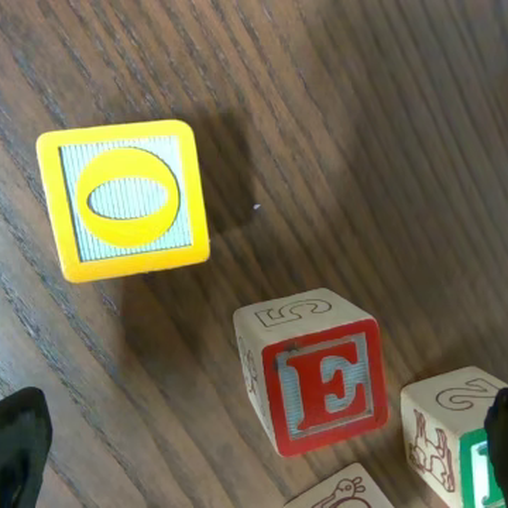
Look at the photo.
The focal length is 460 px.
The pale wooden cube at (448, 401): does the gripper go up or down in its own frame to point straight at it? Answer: Move down.
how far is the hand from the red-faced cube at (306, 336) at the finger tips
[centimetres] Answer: I'd put it at 2.1cm.
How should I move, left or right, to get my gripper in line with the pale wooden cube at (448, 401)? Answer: For the pale wooden cube at (448, 401), it's right.
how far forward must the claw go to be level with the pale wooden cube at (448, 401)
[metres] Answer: The pale wooden cube at (448, 401) is 0.035m ahead.
